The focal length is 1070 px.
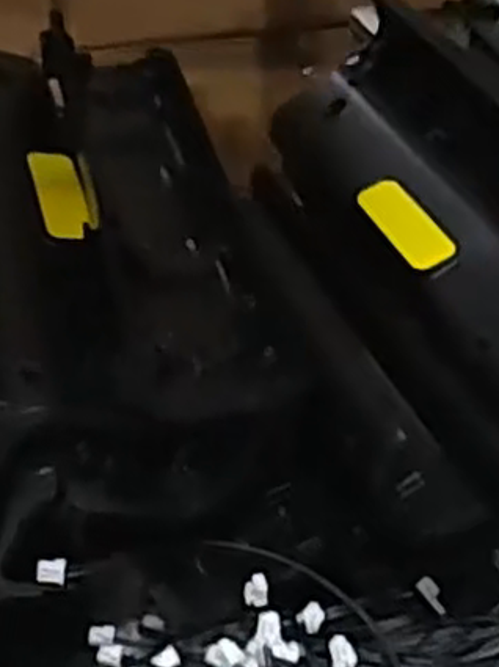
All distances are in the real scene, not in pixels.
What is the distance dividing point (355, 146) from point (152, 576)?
23.0 cm

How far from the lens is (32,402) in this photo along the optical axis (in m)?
0.37

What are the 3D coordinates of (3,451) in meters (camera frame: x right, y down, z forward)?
(-0.085, 0.040, 0.370)

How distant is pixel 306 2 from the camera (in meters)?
1.07

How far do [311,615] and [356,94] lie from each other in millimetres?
274

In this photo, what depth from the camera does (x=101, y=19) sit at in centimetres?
106.2

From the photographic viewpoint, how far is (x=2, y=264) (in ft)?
1.37

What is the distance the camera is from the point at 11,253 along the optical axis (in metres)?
0.42

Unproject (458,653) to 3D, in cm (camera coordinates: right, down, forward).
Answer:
(7.8, 11.9, 41.3)

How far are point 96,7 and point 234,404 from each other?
780 mm

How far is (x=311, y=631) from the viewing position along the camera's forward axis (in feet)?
1.36

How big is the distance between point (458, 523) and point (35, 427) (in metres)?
0.16

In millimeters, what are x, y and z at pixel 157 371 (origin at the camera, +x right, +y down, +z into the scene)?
(-32, 13, 369)

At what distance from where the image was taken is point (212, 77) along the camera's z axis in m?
1.10

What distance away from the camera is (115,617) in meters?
0.45

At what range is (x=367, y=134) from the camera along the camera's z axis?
526mm
